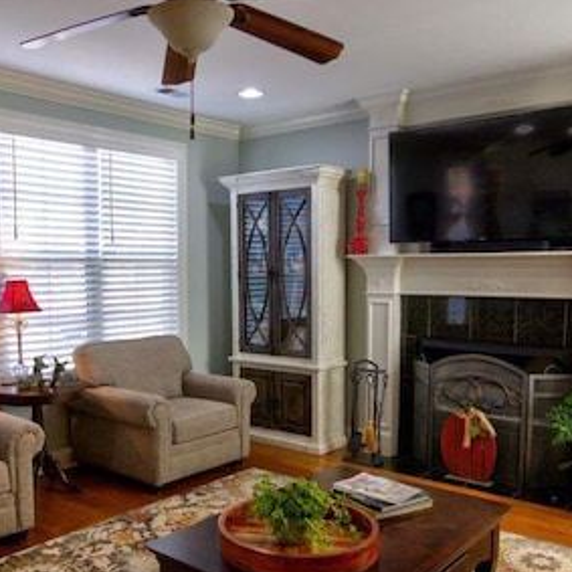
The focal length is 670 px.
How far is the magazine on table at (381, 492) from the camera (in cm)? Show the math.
Edge pixels: (334, 481), (424, 509)
Real size ≈ 35.9 cm
Size in pixels = √((424 - 334)² + (509 - 481)²) = 94 px
Depth = focal length · real size / size in pixels = 670 · 35.9 / 94 = 255.9 cm
